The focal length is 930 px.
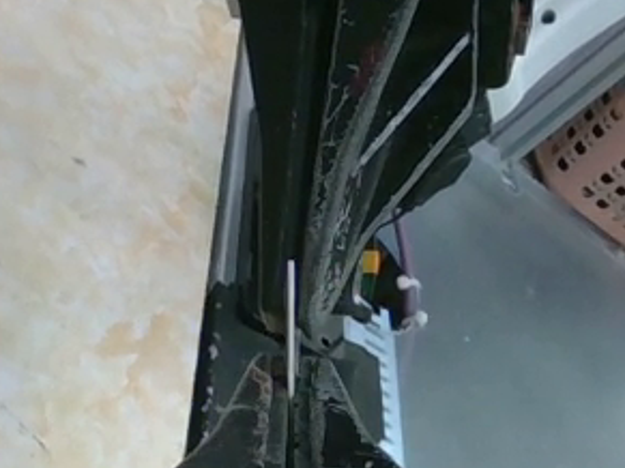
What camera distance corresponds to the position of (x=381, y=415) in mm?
513

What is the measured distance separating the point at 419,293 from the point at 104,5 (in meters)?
0.28

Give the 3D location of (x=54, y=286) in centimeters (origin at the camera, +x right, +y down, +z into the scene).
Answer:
(-11.6, 2.4, 41.3)

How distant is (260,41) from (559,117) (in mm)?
728

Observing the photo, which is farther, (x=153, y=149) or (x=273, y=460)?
(x=153, y=149)

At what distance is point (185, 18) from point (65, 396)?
13.62 inches

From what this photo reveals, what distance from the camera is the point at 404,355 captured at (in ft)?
1.89

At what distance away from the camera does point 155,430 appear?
15.89 inches

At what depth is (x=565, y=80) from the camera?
2.825 feet

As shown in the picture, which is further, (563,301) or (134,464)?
(563,301)

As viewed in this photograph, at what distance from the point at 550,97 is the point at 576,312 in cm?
20.5

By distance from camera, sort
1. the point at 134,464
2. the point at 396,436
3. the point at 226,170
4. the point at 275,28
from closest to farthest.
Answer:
the point at 275,28 < the point at 134,464 < the point at 396,436 < the point at 226,170

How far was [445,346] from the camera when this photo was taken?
61.6cm

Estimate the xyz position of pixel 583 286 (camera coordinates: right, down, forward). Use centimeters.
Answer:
(24.6, 4.9, 85.1)

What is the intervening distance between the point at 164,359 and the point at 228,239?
0.11 meters

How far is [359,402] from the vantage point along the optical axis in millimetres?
507

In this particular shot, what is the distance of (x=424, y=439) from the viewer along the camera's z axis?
535 mm

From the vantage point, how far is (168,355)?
43.8 cm

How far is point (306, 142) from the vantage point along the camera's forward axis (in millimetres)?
196

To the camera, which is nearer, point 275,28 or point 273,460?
point 273,460

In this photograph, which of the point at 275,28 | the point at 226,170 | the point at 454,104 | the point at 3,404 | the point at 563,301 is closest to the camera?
the point at 275,28

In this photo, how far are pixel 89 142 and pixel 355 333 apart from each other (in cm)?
18.7

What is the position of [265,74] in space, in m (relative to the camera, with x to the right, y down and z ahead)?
(-0.010, -0.033, 0.195)
